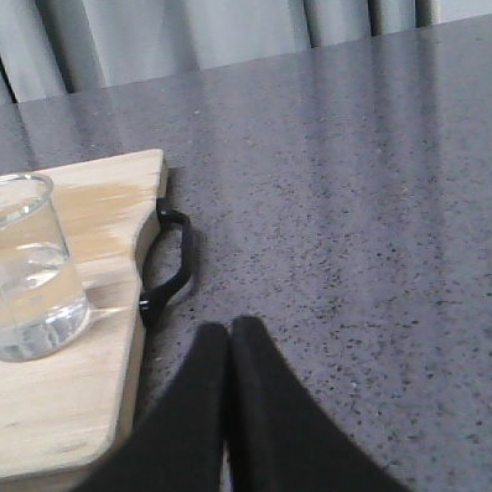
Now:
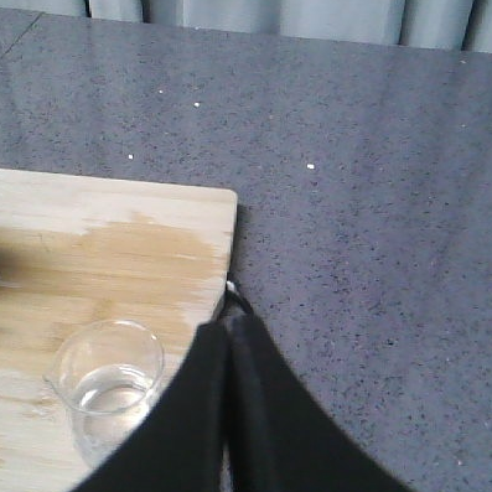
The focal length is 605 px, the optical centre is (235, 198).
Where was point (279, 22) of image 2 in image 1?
[196, 60]
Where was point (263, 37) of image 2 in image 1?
[183, 74]
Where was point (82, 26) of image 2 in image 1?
[7, 109]
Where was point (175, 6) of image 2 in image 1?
[95, 72]
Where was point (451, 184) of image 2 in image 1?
[383, 105]
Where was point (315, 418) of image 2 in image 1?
on the gripper
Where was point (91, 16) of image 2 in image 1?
[16, 102]
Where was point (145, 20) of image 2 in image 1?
[70, 92]
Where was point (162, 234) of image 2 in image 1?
[86, 190]
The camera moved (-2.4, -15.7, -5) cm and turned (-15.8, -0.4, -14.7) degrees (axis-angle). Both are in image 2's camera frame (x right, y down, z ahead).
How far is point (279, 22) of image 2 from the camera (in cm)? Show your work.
Match in image 1: (196, 60)
Lens distortion: small
Corrected for the turn = (196, 60) rotated by (15.8, 0.4, 14.7) degrees = (259, -136)
Shift in y = -136 − 22 = -158 px
Pixels from centre = -136 − 198 = -334 px
Depth = (focal length × move down − pixels from centre × move ahead) ÷ shift = (605 × (-15.7) − (-334) × (-5)) ÷ (-158) = (-9498.5 − 1670) ÷ (-158) = -11168.5 ÷ (-158) = 70.7 cm
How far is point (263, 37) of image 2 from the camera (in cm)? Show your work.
Match in image 1: (183, 74)
Lens distortion: small
Corrected for the turn = (183, 74) rotated by (15.8, 0.4, 14.7) degrees = (242, -123)
Shift in y = -123 − 37 = -160 px
Pixels from centre = -123 − 198 = -321 px
Depth = (focal length × move down − pixels from centre × move ahead) ÷ shift = (605 × (-15.7) − (-321) × (-5)) ÷ (-160) = (-9498.5 − 1605) ÷ (-160) = -11103.5 ÷ (-160) = 69.4 cm
